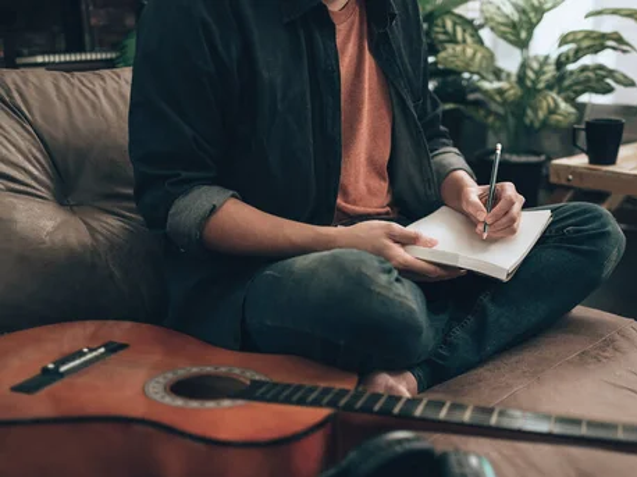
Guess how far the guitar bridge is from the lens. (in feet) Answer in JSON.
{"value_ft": 4.9}
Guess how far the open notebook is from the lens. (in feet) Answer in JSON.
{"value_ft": 5.6}
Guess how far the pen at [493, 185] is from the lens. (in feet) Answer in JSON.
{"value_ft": 5.7}
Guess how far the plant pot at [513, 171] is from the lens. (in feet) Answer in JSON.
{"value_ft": 9.4}
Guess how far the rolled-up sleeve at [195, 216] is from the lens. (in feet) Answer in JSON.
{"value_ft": 5.3}
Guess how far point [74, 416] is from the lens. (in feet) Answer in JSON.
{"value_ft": 4.5}
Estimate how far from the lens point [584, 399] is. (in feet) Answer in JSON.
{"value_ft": 5.1}
